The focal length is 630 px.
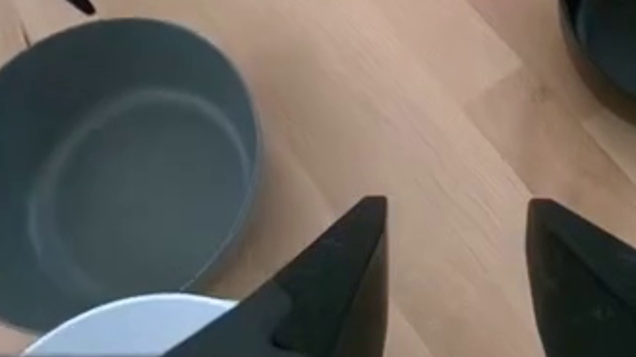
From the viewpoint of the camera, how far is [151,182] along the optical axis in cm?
37.7

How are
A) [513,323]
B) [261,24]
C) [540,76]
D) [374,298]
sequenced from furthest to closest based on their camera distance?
[261,24] → [540,76] → [513,323] → [374,298]

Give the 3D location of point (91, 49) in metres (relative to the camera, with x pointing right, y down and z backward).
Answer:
(-0.126, -0.074, -0.369)

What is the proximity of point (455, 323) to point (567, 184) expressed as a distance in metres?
0.097

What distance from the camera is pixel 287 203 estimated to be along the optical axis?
1.178 ft

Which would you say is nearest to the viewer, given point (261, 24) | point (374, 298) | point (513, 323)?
point (374, 298)

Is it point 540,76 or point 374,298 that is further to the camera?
point 540,76

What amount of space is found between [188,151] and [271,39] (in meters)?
0.086

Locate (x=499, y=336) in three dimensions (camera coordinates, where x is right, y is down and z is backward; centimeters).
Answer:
(9.3, 8.0, -31.4)

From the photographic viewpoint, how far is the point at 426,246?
336 millimetres

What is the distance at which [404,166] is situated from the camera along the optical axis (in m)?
0.351

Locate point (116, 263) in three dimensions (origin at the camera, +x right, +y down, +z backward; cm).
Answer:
(-10.7, 4.5, -36.6)

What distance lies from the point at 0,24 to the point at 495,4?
0.325 meters

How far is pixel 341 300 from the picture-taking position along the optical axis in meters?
0.068

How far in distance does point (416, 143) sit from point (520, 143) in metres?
0.059

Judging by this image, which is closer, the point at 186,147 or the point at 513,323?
the point at 513,323

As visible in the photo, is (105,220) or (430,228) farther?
(105,220)

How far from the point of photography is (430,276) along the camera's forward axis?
1.084ft

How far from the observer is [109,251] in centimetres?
36.9

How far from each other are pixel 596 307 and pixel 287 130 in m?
0.306

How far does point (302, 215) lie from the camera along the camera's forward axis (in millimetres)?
355

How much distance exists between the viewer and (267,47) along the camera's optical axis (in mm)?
392

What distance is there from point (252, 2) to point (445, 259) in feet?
0.673
